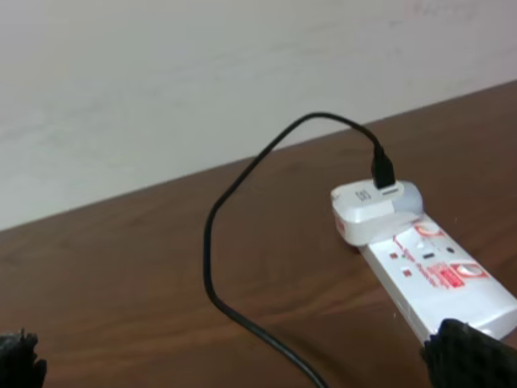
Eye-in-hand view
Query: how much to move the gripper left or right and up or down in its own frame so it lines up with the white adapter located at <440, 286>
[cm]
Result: Move 14.6 cm to the right and 8.1 cm down.
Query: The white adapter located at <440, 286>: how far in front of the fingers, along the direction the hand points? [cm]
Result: 15.4 cm from the fingertips.
